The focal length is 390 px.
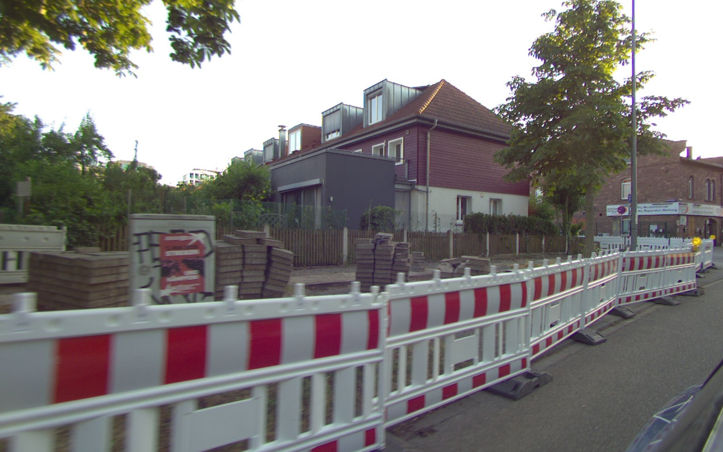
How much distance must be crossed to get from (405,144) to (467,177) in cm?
362

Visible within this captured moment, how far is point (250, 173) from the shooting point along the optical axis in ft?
49.6

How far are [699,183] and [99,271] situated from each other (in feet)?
154

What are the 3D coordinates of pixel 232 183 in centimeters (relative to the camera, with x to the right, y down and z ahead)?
(-503, -161, 1504)

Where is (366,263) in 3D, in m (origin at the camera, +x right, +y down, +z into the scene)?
(0.10, 0.65, 6.84)

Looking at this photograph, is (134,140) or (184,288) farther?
(134,140)

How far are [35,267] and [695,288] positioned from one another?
12.8 m

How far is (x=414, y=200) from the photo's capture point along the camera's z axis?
57.4 feet

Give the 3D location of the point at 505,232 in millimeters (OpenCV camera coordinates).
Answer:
(6684, 289, 17964)

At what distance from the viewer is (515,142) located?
12975 mm

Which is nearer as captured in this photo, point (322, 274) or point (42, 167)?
point (322, 274)

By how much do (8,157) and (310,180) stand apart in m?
13.9

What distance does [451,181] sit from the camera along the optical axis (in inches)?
720

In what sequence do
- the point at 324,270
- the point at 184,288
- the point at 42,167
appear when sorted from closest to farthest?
the point at 184,288 → the point at 324,270 → the point at 42,167

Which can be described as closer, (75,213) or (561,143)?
(75,213)

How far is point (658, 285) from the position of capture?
806 cm

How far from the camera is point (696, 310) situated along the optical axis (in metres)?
7.31

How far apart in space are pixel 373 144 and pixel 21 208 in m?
14.8

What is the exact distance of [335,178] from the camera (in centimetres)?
1515

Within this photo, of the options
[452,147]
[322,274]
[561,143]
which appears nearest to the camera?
[322,274]

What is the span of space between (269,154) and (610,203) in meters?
33.9

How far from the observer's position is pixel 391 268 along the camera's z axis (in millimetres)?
6792

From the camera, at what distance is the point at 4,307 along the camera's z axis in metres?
4.61
